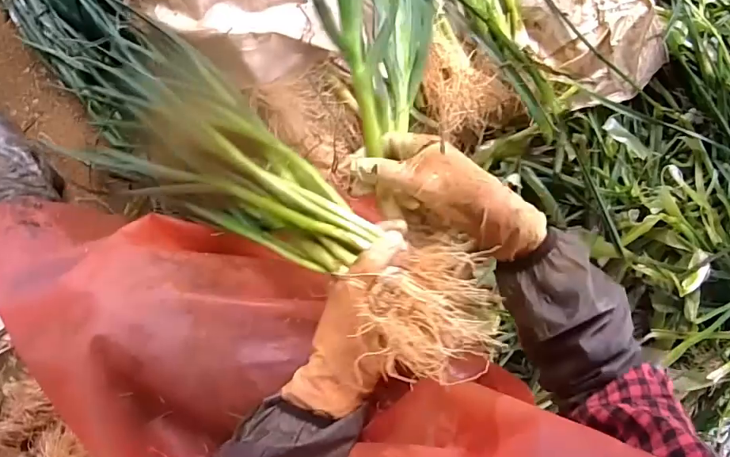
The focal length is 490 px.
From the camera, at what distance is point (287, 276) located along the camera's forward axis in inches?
18.92

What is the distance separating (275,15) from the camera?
19.89 inches

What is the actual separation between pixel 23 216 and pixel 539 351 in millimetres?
577

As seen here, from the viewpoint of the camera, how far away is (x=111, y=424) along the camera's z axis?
0.356 meters

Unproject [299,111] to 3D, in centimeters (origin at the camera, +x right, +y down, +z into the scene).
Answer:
(-7.2, -13.5, 54.3)

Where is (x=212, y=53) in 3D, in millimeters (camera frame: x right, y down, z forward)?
(-162, -200, 503)

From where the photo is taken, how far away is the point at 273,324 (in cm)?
40.1

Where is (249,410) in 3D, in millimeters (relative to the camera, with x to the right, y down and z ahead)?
(-94, 153, 379)

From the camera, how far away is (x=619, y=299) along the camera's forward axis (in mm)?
383

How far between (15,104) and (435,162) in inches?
29.86

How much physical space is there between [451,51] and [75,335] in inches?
21.14

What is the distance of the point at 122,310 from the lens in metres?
0.341

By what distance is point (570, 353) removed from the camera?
0.382m

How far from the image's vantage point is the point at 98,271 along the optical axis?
0.359 metres

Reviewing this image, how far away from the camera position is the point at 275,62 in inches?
20.59
